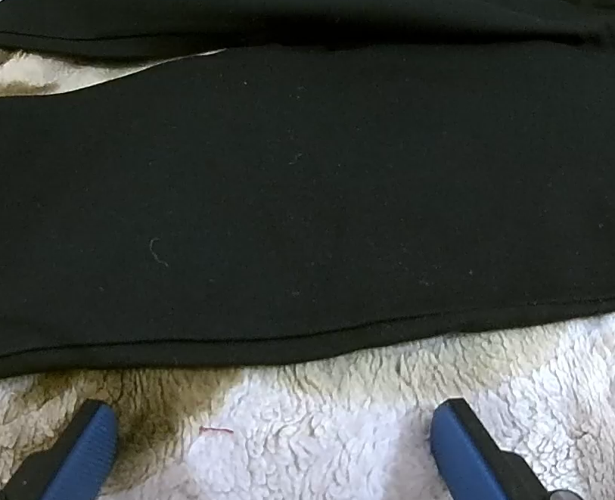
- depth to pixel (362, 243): 14.7 cm
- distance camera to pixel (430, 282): 13.8 cm
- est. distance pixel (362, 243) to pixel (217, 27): 16.4 cm
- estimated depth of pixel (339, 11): 23.2 cm
